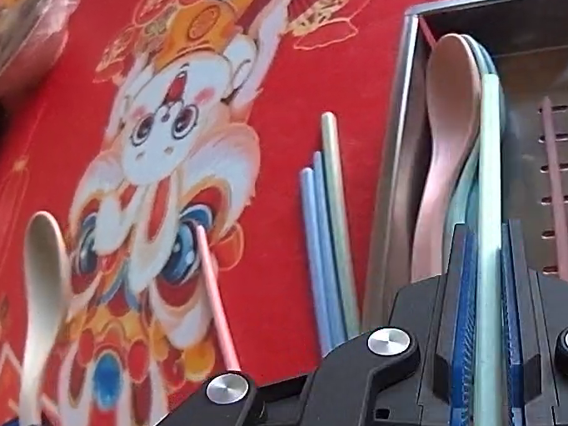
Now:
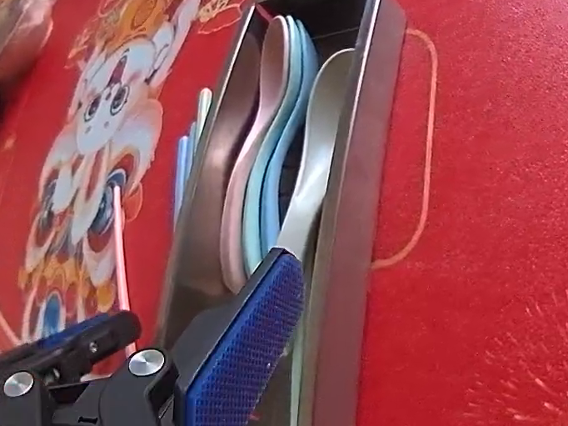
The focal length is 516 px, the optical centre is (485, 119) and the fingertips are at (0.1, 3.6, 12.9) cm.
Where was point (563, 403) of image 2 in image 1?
out of view
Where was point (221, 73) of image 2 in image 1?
[393, 93]
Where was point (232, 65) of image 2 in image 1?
[407, 85]
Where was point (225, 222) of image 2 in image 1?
[420, 269]
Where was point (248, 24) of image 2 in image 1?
[415, 40]
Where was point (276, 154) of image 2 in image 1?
[483, 189]
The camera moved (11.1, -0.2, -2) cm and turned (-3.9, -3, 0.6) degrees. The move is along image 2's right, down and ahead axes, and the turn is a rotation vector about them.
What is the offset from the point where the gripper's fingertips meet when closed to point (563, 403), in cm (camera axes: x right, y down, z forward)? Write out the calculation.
In image 1: out of view, so can't triangulate
Depth ≈ 16.2 cm
Right of the camera ≈ 2.8 cm
Down from the camera ≈ 10.1 cm
From the fingertips = (right, down, depth) − fingertips = (2.8, 10.1, 16.2) − (0.1, 3.6, 12.9) = (2.7, 6.5, 3.3) cm
If I closed now, would that point be between the fingertips? no
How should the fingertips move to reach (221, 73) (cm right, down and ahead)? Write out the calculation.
In image 1: (393, 93)
Lens distortion: too large to triangulate
Depth ≈ 24.8 cm
Right of the camera ≈ -14.0 cm
Down from the camera ≈ -2.4 cm
From the fingertips = (right, down, depth) − fingertips = (-14.0, -2.4, 24.8) − (0.1, 3.6, 12.9) = (-14.1, -6.0, 11.9) cm
If I closed now, would that point be between the fingertips? no
